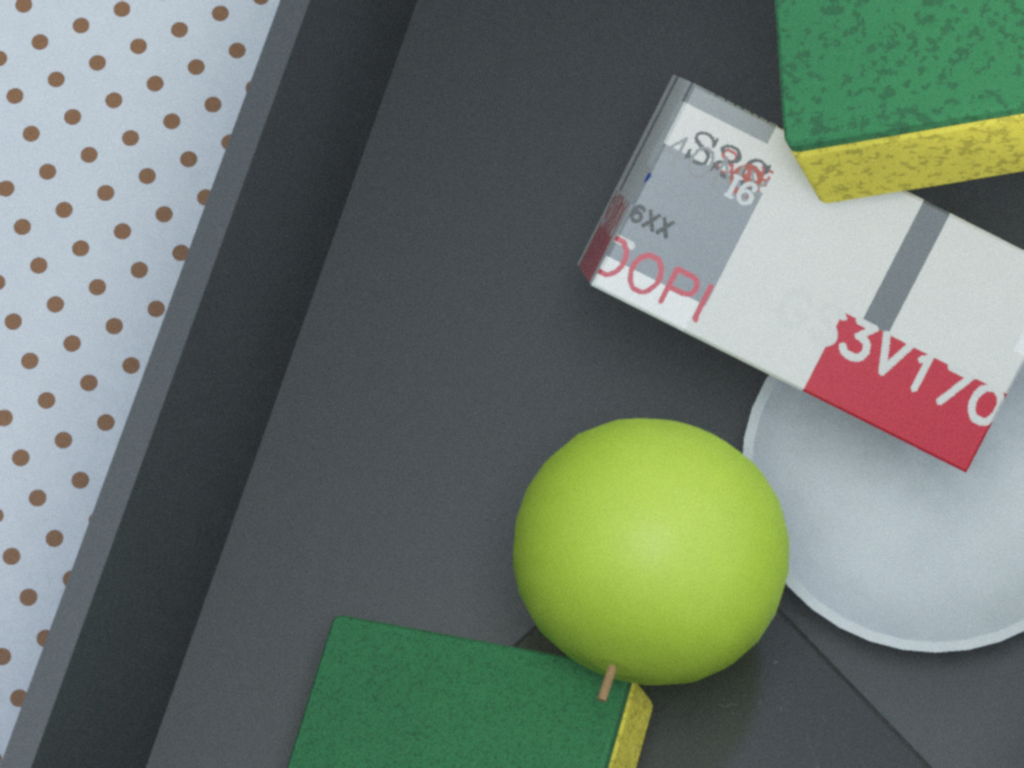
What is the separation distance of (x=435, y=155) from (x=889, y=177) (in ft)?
0.641

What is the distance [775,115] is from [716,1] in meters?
0.043

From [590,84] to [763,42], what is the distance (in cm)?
5.7

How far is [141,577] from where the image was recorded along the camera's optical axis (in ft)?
3.477

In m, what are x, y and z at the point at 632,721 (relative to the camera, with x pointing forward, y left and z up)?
(1.118, -0.035, -0.097)

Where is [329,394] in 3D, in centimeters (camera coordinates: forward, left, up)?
(119.4, 5.6, -0.3)

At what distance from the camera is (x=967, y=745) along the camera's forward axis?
1.158 metres

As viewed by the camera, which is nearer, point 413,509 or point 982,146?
point 982,146

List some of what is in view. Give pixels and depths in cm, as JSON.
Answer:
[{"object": "box", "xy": [814, 276], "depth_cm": 109.1}]

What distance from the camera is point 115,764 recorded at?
1105 mm

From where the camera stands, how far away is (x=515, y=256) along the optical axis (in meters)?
1.207

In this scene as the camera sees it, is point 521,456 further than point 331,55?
Yes

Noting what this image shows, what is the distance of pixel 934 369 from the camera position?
3.594ft

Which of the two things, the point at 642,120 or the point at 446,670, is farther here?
the point at 642,120

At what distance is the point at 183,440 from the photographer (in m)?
1.061

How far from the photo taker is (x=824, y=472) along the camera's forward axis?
1.180 metres

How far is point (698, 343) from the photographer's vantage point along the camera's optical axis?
119.8 centimetres

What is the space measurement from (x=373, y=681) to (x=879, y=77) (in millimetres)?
233
